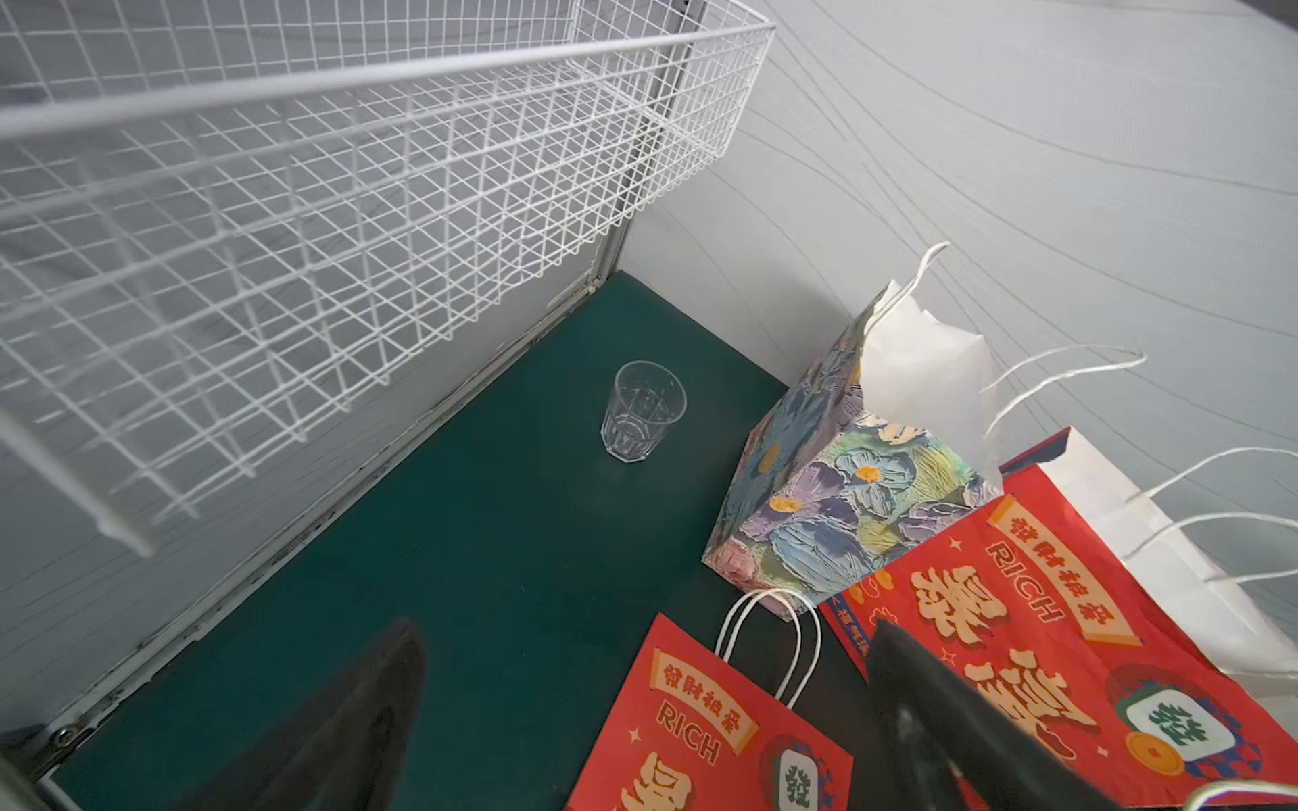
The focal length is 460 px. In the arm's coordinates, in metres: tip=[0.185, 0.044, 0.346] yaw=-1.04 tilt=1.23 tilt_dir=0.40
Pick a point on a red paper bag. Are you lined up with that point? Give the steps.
Red paper bag: at (1016, 595)
Spot straight below the gripper: (487, 777)
Offset right in the image ≈ 0.359 m
Offset up in the image ≈ 0.096 m
Image right, in the arm's axes = (cos(yaw), sin(yaw)) = (cos(-1.04), sin(-1.04)) = (0.506, -0.862)
Image up, in the arm's axes = (-sin(yaw), cos(yaw)) = (0.862, 0.506)
Move = offset right × image right + offset up × image up = 0.359 × (0.506, -0.862) + 0.096 × (0.862, 0.506) = (0.264, -0.261) m
New position = tip + move = (0.185, 0.044) + (0.264, -0.261) = (0.449, -0.217) m
Distance to move = √(0.264² + (-0.261)²) = 0.371 m
Lined up (within 0.02 m)? 0.371 ≥ 0.02, so no
